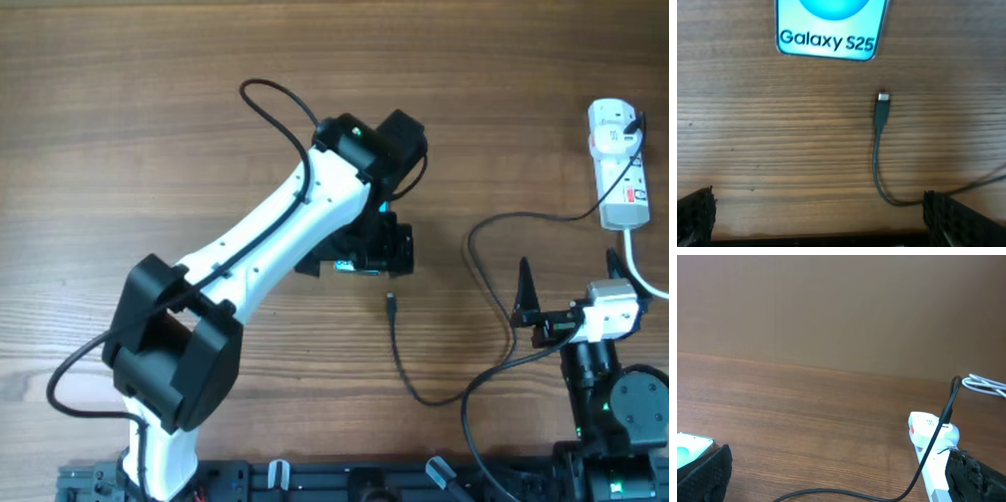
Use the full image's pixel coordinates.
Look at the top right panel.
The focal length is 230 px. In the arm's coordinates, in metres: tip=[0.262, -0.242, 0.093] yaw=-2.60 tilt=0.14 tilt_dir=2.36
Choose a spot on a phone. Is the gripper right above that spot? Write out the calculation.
Phone: at (830, 28)
Where the gripper would land: (818, 92)
Error right in the picture ≈ 0.008 m
Error up in the picture ≈ 0.050 m
Picture right, in the arm's axes = (cos(yaw), sin(yaw)) = (cos(-2.60), sin(-2.60)) = (-0.857, -0.516)
Picture up, in the arm's axes = (-sin(yaw), cos(yaw)) = (0.516, -0.857)
Move = error right * picture right + error up * picture up = 0.008 * (-0.857, -0.516) + 0.050 * (0.516, -0.857) = (0.019, -0.047) m
New position = tip + move = (0.262, -0.242) + (0.019, -0.047) = (0.281, -0.289) m
Distance to move = sqrt(0.019^2 + (-0.047)^2) = 0.051 m
Lined up (within 0.02 m)? 0.051 >= 0.02, so no
